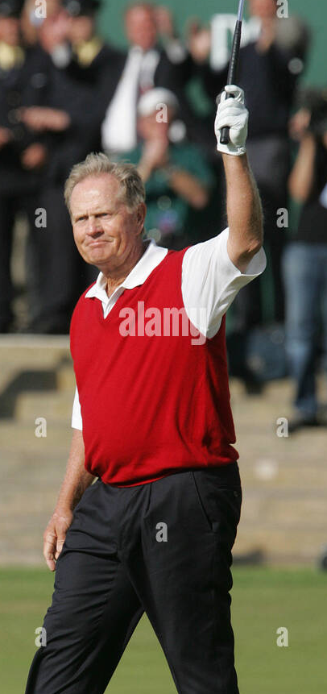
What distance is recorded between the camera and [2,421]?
17293 mm

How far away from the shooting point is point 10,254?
1757 centimetres

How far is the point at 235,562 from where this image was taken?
1558cm

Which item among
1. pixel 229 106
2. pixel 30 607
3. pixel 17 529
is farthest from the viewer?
pixel 17 529

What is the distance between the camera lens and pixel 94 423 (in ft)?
20.9

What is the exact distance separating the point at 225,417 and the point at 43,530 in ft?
32.2

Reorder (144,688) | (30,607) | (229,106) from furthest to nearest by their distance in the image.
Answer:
(30,607)
(144,688)
(229,106)

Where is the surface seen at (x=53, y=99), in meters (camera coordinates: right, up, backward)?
(-0.88, 1.97, -17.40)

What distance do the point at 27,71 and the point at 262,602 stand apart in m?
5.80

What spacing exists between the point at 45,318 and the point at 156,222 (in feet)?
4.66

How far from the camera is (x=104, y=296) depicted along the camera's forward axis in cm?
645

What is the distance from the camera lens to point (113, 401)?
632 cm

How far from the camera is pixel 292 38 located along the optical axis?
658 inches

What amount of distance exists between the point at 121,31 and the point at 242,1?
49.7 feet

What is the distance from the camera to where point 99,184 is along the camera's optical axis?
6362 mm

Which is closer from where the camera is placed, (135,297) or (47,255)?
(135,297)

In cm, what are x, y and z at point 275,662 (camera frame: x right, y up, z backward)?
(57, -162, -1119)

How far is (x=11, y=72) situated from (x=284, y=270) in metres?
2.80

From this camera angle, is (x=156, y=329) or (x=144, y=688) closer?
(x=156, y=329)

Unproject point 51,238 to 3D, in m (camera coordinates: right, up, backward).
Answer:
(-0.88, 0.86, -17.30)

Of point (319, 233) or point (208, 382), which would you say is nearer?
point (208, 382)

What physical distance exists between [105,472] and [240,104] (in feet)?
3.86

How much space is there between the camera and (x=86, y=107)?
17.3 metres
